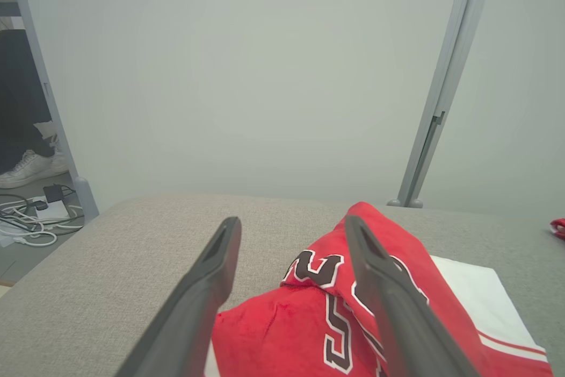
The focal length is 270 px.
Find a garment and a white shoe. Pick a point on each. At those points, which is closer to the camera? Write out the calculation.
Garment: pixel (297, 338), depth ≈ 17.6 cm
White shoe: pixel (37, 167), depth ≈ 122.4 cm
Comparison: 17.6 < 122.4
Closer to the camera: garment
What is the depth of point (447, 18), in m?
0.566
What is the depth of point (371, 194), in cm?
77.4
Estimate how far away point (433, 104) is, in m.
0.655
